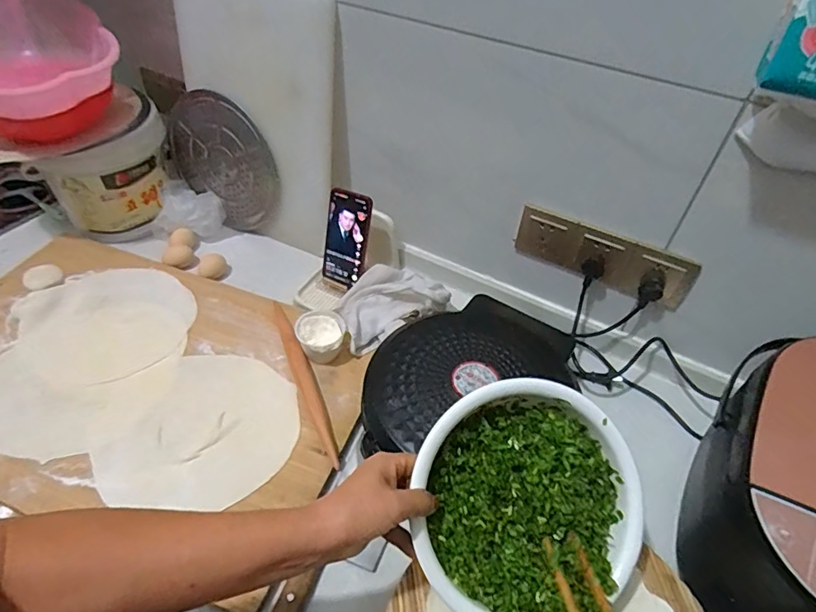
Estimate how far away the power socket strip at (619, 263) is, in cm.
75.2
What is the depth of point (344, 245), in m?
0.844
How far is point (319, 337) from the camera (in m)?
0.741
